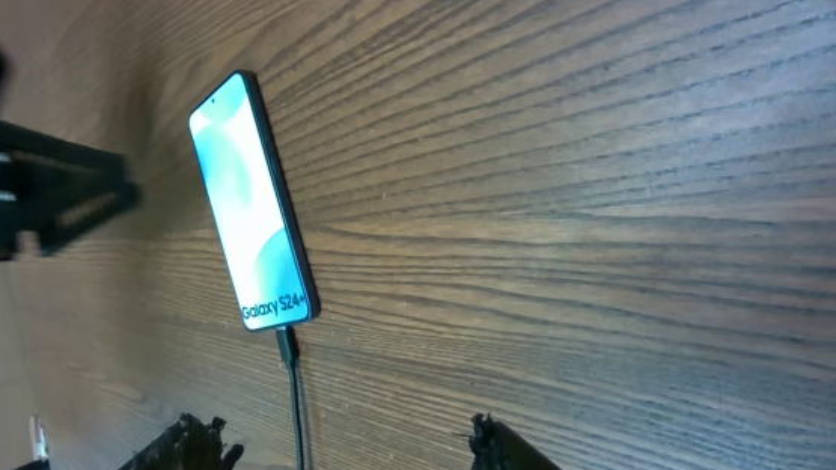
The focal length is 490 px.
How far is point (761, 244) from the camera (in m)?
0.15
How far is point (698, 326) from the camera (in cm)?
16.7
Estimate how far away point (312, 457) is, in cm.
32.8
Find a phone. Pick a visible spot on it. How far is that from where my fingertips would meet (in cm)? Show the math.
Where the fingertips would meet: pixel (350, 445), depth ≈ 9.5 cm
Phone: pixel (262, 247), depth ≈ 30.9 cm
Ahead = object depth − fingertip depth = 30.9 − 9.5 = 21.4 cm
Right of the fingertips ≈ -5.6 cm
Down from the fingertips ≈ -4.6 cm
Straight-line distance = √(ahead² + right² + down²) = √(21.4² + (-5.6)² + (-4.6)²) = 22.6 cm
